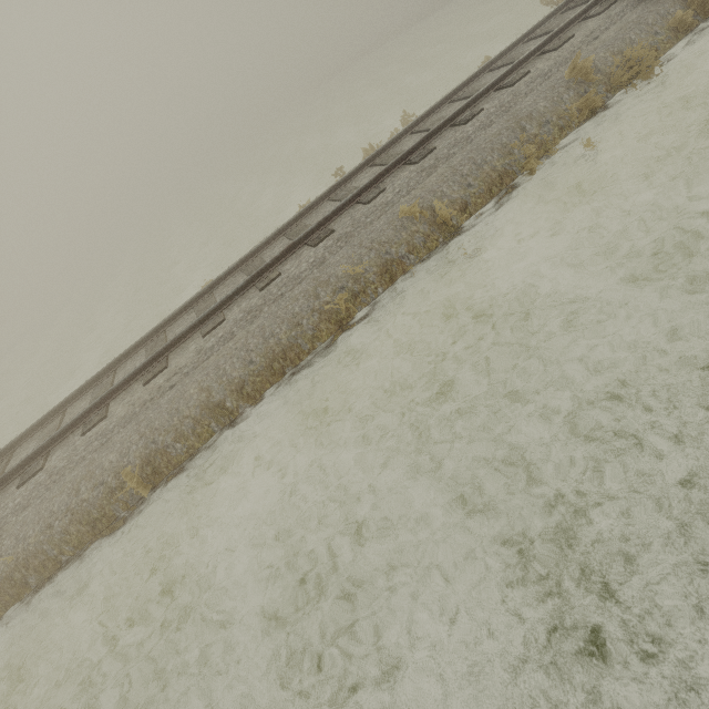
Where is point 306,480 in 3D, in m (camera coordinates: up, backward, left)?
(-1.76, -4.97, 0.68)

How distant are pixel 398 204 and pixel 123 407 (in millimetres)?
6480

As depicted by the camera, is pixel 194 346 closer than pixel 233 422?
No

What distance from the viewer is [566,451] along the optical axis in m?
3.55

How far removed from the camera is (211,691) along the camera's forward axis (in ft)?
12.2

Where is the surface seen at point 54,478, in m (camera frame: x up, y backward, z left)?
(-2.17, -6.24, 5.27)

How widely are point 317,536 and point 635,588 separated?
3.07 meters

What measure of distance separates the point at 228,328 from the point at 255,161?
114ft

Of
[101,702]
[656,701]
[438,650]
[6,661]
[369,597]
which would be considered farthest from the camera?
[6,661]

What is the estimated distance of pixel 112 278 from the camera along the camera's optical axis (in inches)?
1094

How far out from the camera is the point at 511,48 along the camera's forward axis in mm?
9508

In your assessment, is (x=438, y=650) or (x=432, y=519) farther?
(x=432, y=519)

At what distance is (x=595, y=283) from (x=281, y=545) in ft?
17.6

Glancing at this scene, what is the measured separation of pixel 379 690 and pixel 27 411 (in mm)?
18592

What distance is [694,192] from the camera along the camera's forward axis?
16.2 feet

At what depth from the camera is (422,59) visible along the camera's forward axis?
2414cm

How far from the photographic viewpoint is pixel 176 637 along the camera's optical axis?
433cm

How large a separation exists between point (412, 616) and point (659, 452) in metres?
2.68

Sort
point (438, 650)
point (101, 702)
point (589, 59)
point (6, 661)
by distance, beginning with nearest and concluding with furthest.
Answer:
point (438, 650)
point (101, 702)
point (6, 661)
point (589, 59)

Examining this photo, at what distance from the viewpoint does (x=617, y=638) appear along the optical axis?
101 inches

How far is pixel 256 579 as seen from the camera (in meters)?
4.32

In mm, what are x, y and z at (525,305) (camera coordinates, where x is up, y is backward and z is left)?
(712, -5117, -2471)

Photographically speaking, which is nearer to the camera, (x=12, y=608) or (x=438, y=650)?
(x=438, y=650)
